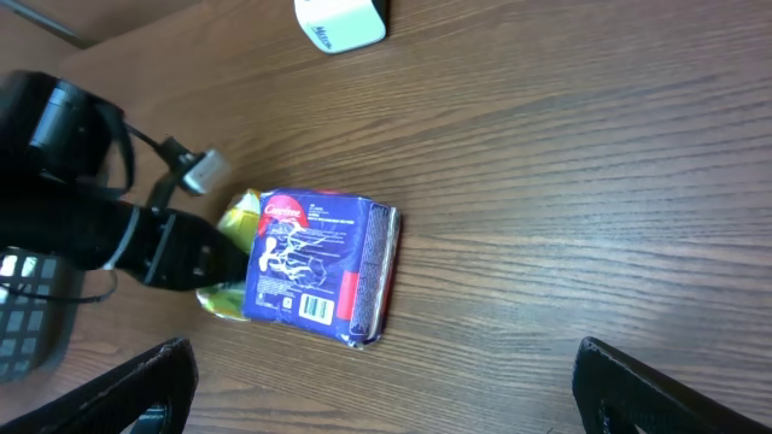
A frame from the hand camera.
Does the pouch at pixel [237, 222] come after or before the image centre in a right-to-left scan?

after

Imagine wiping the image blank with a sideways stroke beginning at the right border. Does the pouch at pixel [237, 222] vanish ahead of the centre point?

no

